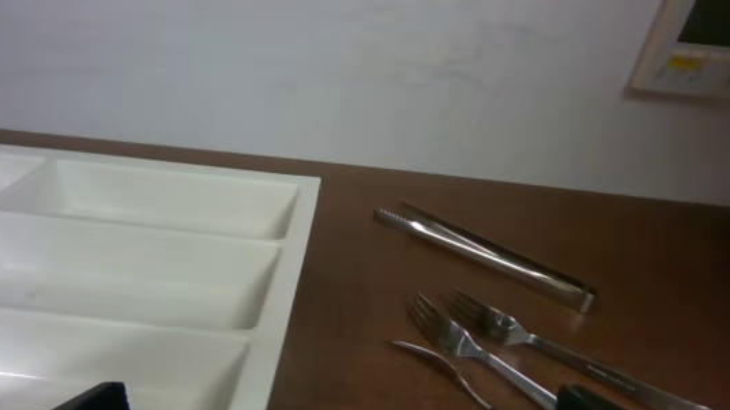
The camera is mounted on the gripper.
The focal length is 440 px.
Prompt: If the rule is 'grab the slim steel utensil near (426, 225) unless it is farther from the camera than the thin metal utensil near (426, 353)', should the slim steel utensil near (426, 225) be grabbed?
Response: no

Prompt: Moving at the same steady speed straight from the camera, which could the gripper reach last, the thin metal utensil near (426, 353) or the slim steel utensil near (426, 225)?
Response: the slim steel utensil

